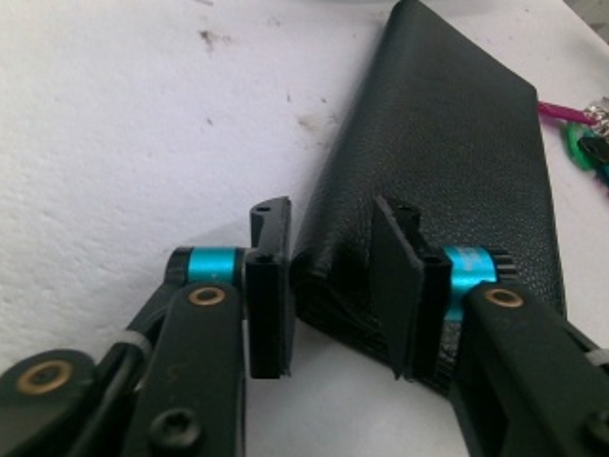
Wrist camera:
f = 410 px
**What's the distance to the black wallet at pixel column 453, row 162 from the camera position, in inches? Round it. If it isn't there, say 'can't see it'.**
6 inches.

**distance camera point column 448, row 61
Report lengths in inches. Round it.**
That's 8 inches.

